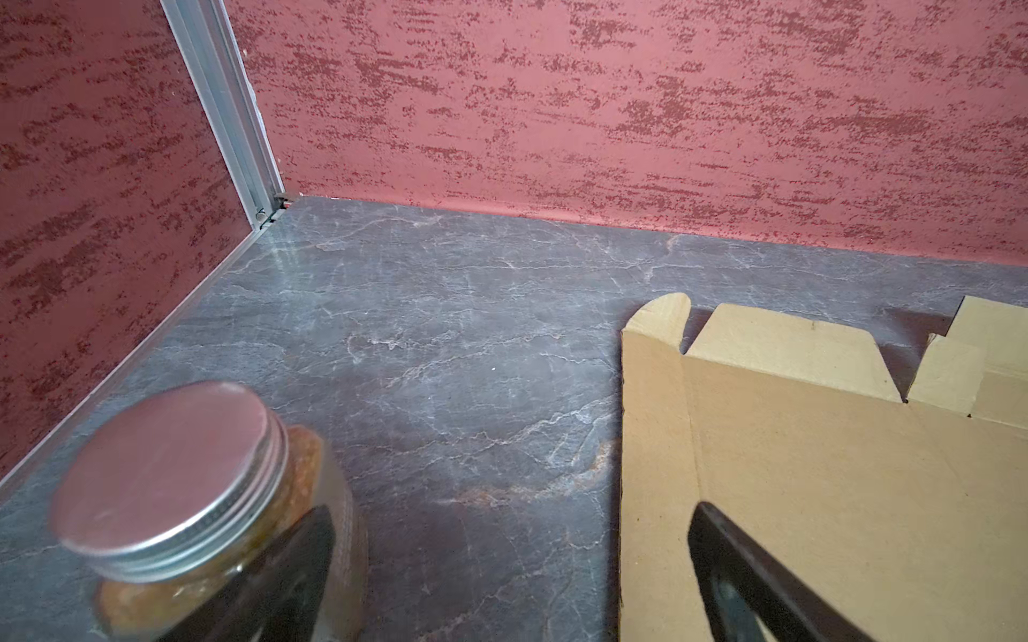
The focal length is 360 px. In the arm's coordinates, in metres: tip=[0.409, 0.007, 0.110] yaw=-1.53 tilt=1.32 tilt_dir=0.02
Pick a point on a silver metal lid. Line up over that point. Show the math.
Silver metal lid: at (173, 478)
Where the gripper would land: (488, 625)
Gap right in the picture ~ -0.083 m
Gap up in the picture ~ 0.005 m
Picture right, in the arm's axes = (cos(yaw), sin(yaw)) = (cos(-1.53), sin(-1.53)) = (0.041, -0.999)
Picture up, in the arm's axes = (-sin(yaw), cos(yaw)) = (0.999, 0.041)
Move = gap right * picture right + gap up * picture up = -0.083 * (0.041, -0.999) + 0.005 * (0.999, 0.041) = (0.002, 0.083) m
New position = tip + move = (0.409, 0.007) + (0.002, 0.083) = (0.411, 0.090) m
Distance to move = sqrt(0.002**2 + 0.083**2) = 0.083 m
Lined up already (within 0.02 m)? 0.083 >= 0.02, so no
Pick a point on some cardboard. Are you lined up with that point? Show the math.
Cardboard: at (876, 489)
Where the gripper would land: (488, 625)
Gap right in the picture ~ 0.237 m
Gap up in the picture ~ 0.062 m
Picture right, in the arm's axes = (cos(yaw), sin(yaw)) = (cos(-1.53), sin(-1.53)) = (0.041, -0.999)
Picture up, in the arm's axes = (-sin(yaw), cos(yaw)) = (0.999, 0.041)
Move = gap right * picture right + gap up * picture up = 0.237 * (0.041, -0.999) + 0.062 * (0.999, 0.041) = (0.072, -0.234) m
New position = tip + move = (0.409, 0.007) + (0.072, -0.234) = (0.481, -0.227) m
Distance to move = sqrt(0.072**2 + (-0.234)**2) = 0.245 m
Lined up (within 0.02 m)? 0.245 >= 0.02, so no
